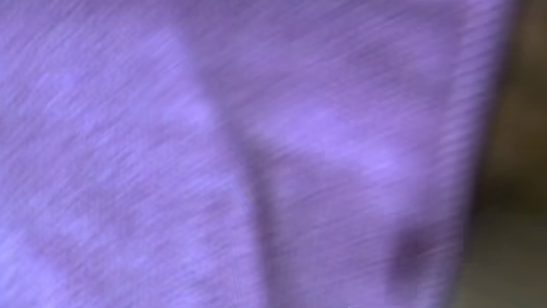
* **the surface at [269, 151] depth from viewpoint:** 12.1 cm.
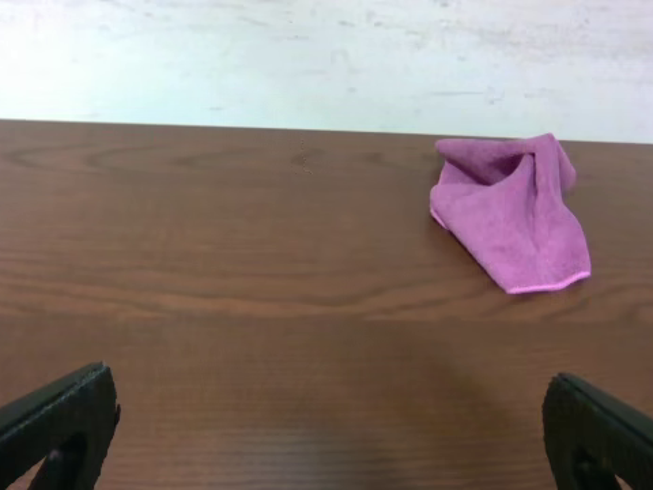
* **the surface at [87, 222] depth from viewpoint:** 41.1 cm.
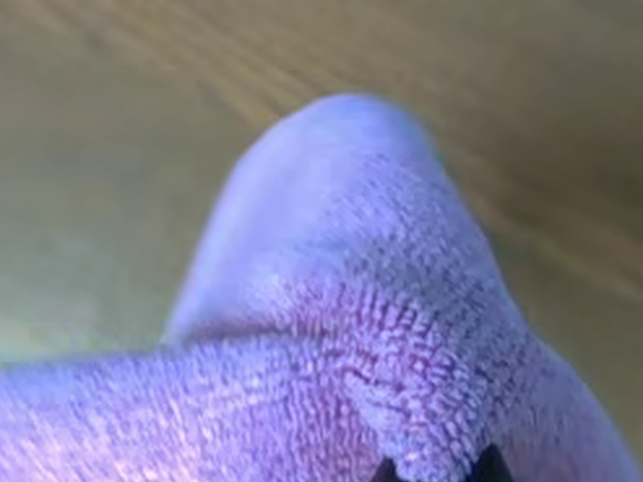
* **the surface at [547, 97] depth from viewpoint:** 56.8 cm.
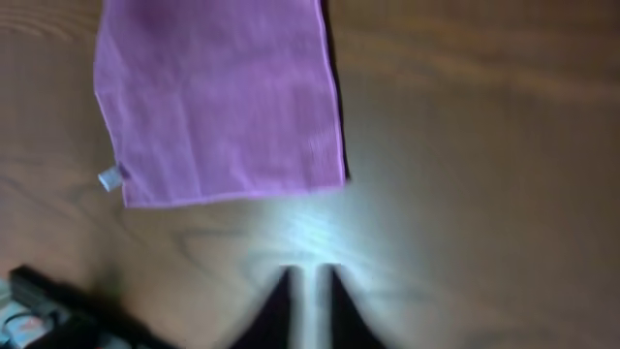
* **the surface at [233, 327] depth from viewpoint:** 37.6 cm.
